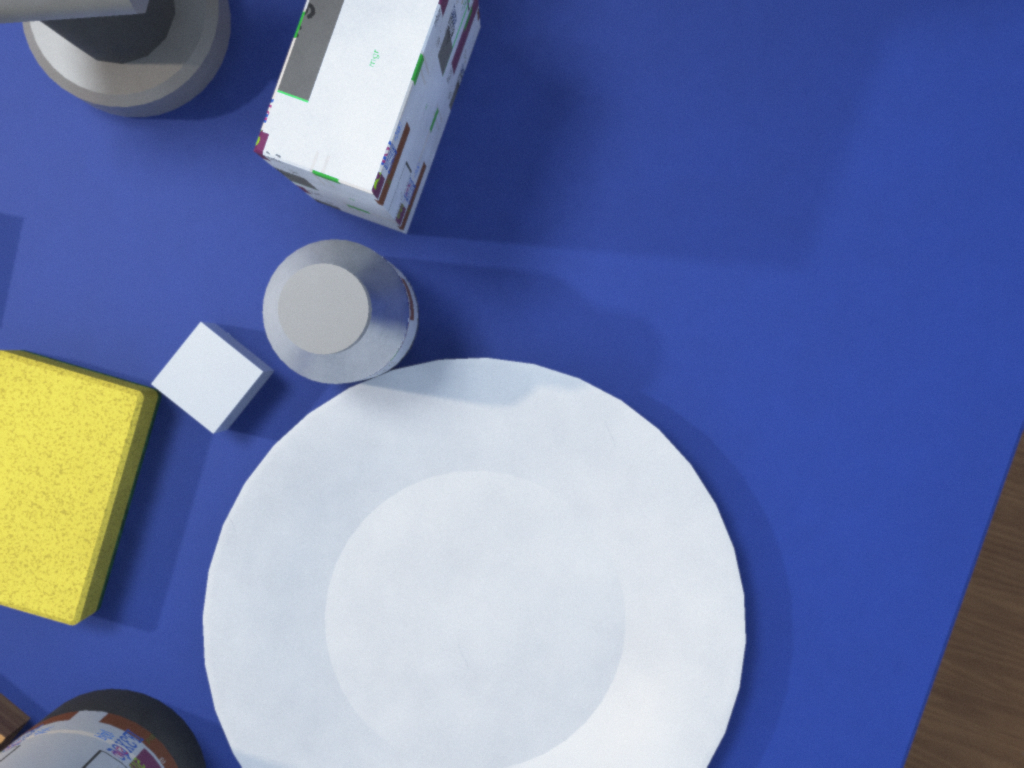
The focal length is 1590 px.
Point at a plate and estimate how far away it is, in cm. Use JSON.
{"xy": [474, 584], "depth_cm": 64.2}
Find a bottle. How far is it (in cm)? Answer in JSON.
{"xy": [340, 312], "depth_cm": 52.5}
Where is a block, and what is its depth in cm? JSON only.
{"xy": [212, 377], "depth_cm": 61.3}
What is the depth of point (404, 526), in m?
0.642
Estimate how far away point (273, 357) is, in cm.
64.4
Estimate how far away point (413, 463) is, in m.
0.638
